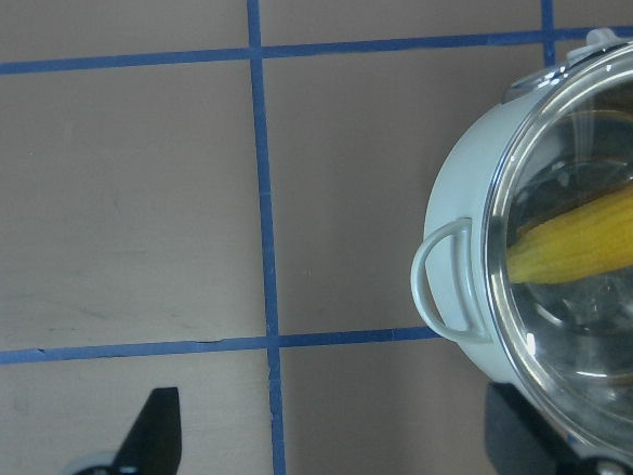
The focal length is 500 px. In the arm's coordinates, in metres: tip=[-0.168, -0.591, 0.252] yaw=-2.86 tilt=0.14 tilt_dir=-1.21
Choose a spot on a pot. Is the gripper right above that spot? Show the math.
Pot: at (459, 193)
Where the gripper would land: (308, 298)
Offset right in the image ≈ 0.092 m
Offset up in the image ≈ 0.077 m
Image right, in the arm's axes = (cos(yaw), sin(yaw)) = (cos(-2.86), sin(-2.86)) = (-0.961, -0.278)
Image up, in the arm's axes = (-sin(yaw), cos(yaw)) = (0.278, -0.961)
Move = offset right · image right + offset up · image up = 0.092 · (-0.961, -0.278) + 0.077 · (0.278, -0.961) = (-0.067, -0.100) m
New position = tip + move = (-0.168, -0.591) + (-0.067, -0.100) = (-0.235, -0.691) m
Length of the move = √((-0.067)² + (-0.100)²) = 0.120 m
Lined up (within 0.02 m)? 0.120 ≥ 0.02, so no
